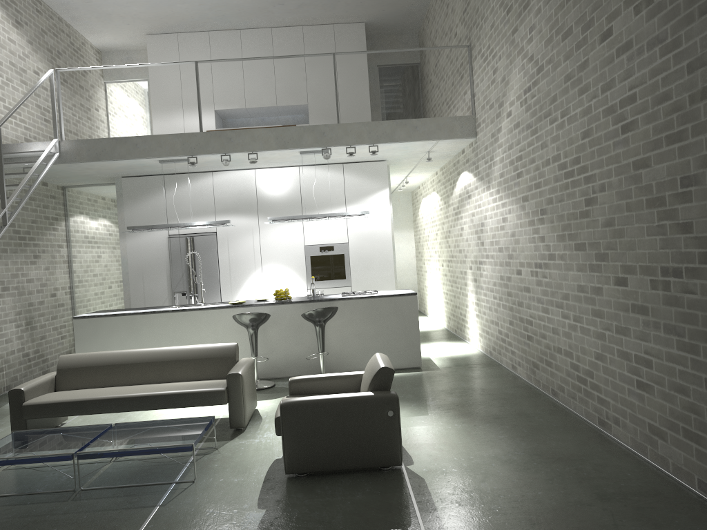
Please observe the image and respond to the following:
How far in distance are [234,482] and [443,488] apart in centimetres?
146

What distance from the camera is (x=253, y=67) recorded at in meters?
11.8

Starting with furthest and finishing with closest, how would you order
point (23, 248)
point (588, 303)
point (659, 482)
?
1. point (23, 248)
2. point (588, 303)
3. point (659, 482)

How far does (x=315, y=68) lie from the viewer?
1182cm

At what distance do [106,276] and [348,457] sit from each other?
292 inches

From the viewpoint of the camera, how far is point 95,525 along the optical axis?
12.1 ft

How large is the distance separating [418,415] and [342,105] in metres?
7.67

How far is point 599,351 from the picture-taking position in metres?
4.81

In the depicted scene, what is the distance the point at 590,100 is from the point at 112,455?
436cm

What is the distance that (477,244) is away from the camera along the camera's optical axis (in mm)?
8686

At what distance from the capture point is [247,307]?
7842mm

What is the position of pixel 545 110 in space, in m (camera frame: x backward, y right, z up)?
(-5.64, 1.77, 1.43)

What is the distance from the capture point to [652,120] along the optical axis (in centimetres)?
380

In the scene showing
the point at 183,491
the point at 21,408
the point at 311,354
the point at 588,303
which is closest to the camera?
the point at 183,491

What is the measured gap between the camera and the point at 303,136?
8223mm

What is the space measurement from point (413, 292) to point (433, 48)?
333 centimetres

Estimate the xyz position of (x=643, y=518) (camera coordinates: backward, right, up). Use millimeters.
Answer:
(-3303, 1563, -1369)

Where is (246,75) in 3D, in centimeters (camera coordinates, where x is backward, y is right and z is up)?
(-1178, -207, 365)

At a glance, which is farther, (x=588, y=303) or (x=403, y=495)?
(x=588, y=303)

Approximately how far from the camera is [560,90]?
17.2 feet

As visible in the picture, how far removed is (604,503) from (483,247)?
5.08m

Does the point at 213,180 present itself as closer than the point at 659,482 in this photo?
No

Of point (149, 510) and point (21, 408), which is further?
point (21, 408)
